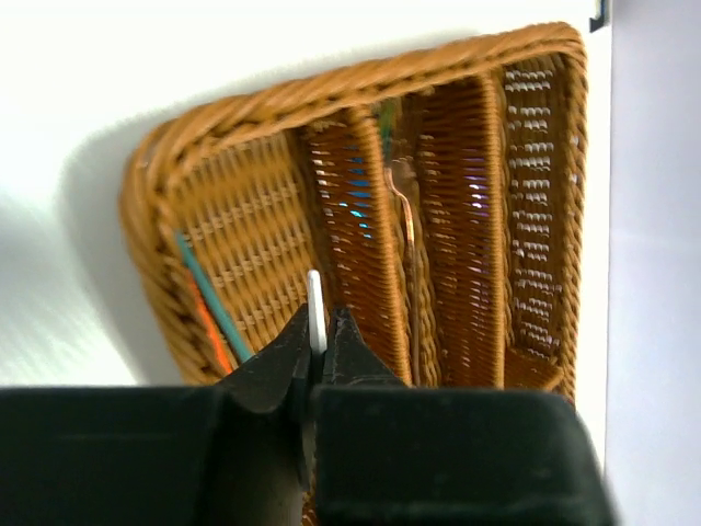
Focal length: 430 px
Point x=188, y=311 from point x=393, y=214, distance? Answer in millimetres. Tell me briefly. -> Point x=188, y=311 and point x=393, y=214 sit about 160 mm from each other.
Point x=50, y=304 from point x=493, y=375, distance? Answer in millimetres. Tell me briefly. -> Point x=50, y=304 and point x=493, y=375 sit about 276 mm from each other.
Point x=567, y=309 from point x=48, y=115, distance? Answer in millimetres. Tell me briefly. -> Point x=567, y=309 and point x=48, y=115 sit about 364 mm from each other.
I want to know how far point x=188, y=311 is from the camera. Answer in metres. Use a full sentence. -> The estimated depth of point x=188, y=311 from the camera is 0.159 m.
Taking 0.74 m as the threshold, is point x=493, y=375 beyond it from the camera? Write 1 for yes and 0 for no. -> 0
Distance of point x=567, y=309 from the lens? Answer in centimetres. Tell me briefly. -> From the lens, point x=567, y=309 is about 35.0 cm away.
